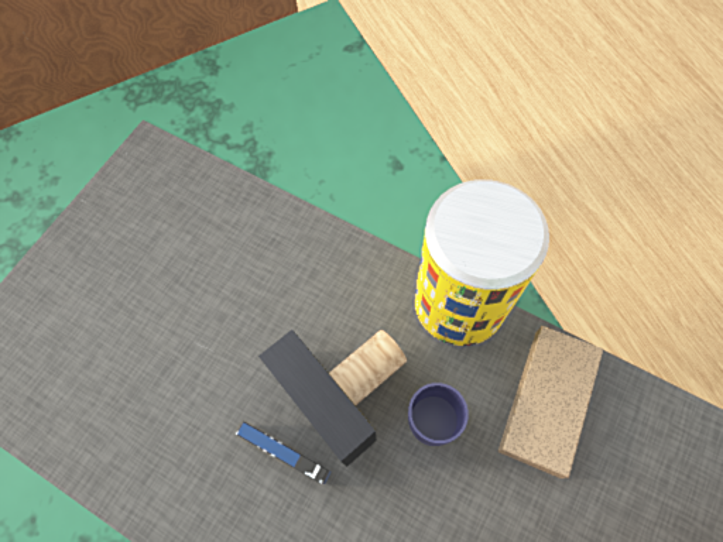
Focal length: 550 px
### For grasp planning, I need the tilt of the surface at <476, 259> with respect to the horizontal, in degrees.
Around 0 degrees

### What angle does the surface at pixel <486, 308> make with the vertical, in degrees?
Around 0 degrees

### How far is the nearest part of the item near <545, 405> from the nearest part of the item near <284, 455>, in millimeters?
Around 111 mm

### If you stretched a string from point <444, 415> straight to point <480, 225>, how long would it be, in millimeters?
Around 145 mm

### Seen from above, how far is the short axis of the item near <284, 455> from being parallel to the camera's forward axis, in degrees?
Around 28 degrees

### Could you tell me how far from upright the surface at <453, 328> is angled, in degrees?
Around 0 degrees

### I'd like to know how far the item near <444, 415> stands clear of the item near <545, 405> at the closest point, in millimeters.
Around 28 mm

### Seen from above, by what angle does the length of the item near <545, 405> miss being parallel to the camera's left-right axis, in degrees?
Around 67 degrees

